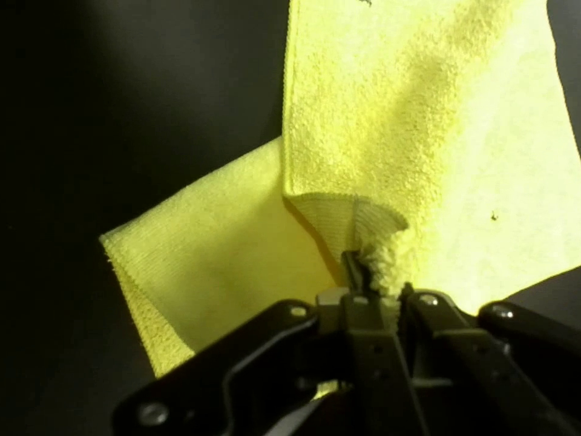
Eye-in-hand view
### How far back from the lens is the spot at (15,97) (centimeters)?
Maybe 23.6 cm.

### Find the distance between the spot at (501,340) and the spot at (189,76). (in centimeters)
Straight line: 21.1 cm.

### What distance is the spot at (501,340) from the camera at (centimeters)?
11.5 cm or so.

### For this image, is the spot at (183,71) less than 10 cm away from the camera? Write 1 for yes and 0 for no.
0

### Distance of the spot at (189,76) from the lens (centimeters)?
Somewhere near 25.4 cm.

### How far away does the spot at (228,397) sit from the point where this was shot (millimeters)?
That's 92 mm.

